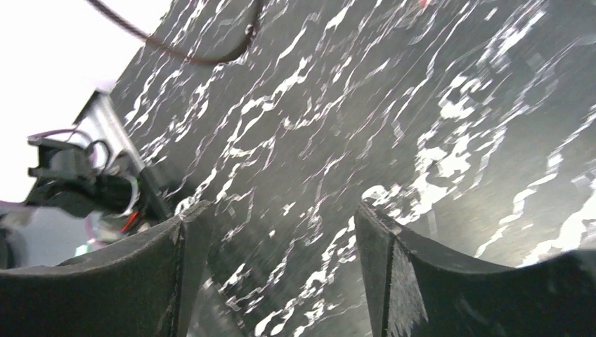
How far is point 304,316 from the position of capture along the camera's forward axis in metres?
0.306

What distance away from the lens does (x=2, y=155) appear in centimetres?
34.1

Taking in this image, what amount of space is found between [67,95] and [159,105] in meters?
0.251

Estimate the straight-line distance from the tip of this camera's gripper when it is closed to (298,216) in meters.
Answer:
0.193

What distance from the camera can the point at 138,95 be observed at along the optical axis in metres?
0.569

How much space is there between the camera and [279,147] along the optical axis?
37.6 centimetres

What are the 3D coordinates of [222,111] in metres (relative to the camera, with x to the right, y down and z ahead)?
(-0.111, -0.087, 0.443)

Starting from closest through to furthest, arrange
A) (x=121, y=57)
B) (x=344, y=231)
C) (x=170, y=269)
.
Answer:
(x=170, y=269)
(x=344, y=231)
(x=121, y=57)

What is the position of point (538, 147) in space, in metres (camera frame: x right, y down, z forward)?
(0.196, -0.020, 0.247)

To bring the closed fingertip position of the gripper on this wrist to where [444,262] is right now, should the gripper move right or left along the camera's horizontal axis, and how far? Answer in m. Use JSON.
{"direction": "right", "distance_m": 0.042}

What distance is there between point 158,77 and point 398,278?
1.903 ft

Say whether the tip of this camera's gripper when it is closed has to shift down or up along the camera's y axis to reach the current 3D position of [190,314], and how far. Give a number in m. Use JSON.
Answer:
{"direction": "down", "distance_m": 0.038}

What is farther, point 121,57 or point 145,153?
point 121,57

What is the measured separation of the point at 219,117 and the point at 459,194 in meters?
0.327

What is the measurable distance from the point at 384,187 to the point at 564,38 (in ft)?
0.645

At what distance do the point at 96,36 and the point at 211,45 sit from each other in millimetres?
270

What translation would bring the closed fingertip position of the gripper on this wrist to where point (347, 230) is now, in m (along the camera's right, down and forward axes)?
(0.057, 0.042, 0.158)

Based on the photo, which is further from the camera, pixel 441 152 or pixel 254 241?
pixel 254 241

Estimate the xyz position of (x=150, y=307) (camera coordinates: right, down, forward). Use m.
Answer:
(-0.042, 0.038, 0.085)

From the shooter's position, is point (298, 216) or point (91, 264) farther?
point (298, 216)

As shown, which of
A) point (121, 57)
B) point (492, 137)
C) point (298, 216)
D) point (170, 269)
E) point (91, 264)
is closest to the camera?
point (91, 264)

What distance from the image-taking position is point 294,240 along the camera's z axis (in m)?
0.334

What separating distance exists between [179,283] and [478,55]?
0.319 m

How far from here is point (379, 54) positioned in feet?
1.120

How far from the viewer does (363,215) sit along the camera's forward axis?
0.432ft

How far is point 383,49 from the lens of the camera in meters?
0.341

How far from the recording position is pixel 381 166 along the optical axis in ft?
1.008
